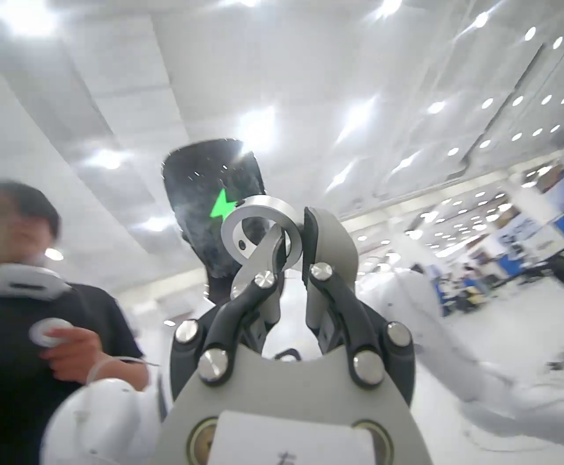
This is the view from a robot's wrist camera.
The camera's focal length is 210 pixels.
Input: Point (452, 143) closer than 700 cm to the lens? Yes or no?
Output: yes
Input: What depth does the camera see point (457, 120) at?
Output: roughly 429.1 cm
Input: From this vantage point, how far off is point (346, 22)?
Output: roughly 256.0 cm
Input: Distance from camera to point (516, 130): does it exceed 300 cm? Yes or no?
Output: yes
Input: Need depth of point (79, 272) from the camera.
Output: roughly 395.7 cm
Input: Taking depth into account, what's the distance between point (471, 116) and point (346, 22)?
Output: roughly 364.2 cm
